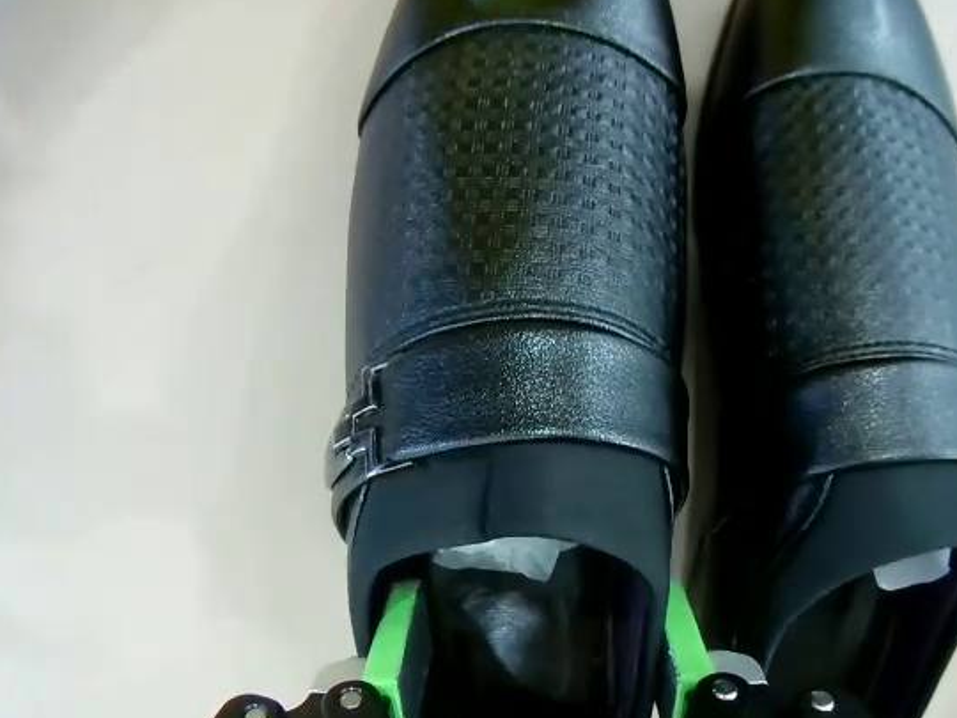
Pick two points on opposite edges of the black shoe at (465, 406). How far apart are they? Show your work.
Real size ~ 6.8 cm
Opposite edges: (346, 406), (683, 406)
Apparent size = 683 - 346 = 337 px
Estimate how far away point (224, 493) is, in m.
0.21
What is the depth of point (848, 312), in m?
0.12
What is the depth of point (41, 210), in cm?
17.6
